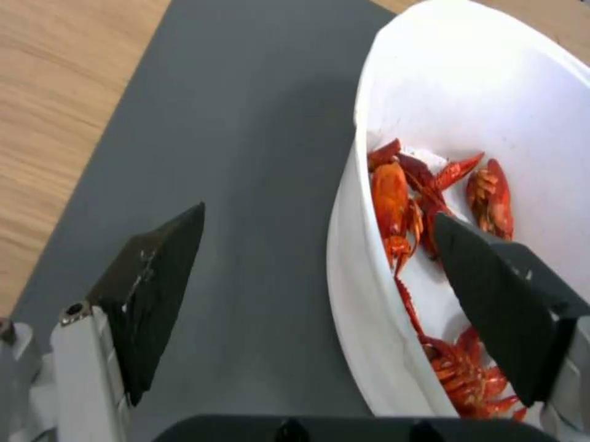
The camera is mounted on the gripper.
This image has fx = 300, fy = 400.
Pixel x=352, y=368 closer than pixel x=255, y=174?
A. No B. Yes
B
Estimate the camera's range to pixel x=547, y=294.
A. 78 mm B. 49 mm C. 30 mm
A
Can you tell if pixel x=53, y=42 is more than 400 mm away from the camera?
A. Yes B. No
B
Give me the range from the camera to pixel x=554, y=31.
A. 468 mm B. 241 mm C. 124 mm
A
